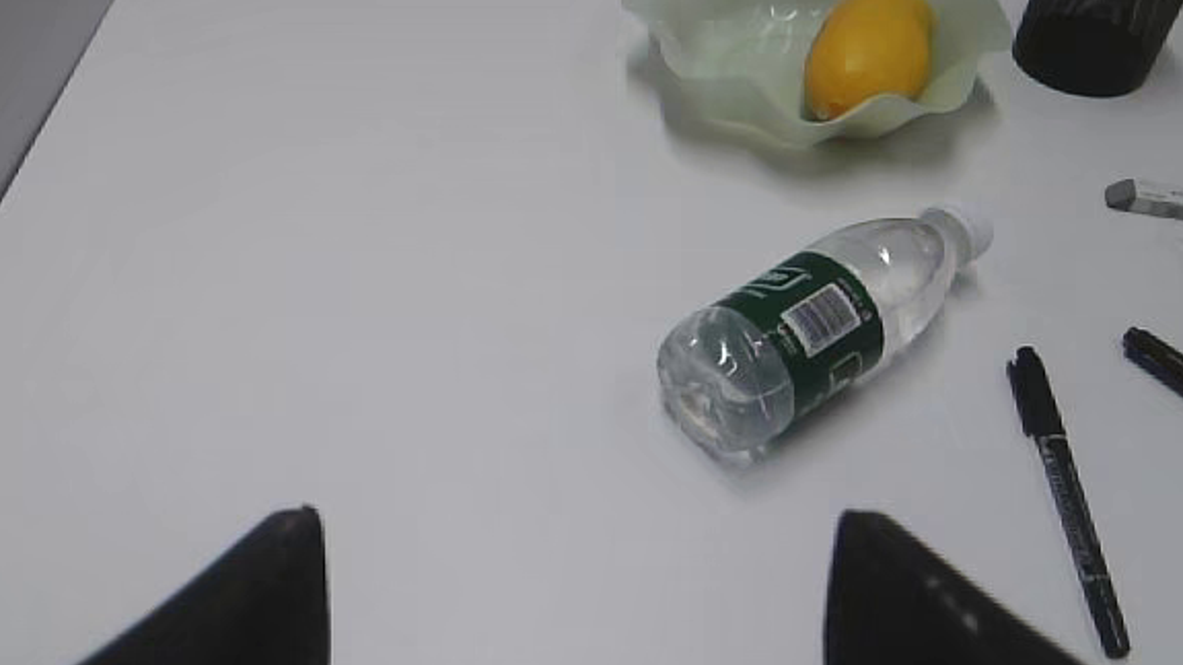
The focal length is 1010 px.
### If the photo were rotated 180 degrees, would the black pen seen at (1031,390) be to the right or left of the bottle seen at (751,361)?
left

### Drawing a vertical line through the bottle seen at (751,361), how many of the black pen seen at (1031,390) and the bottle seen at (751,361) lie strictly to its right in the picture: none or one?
one

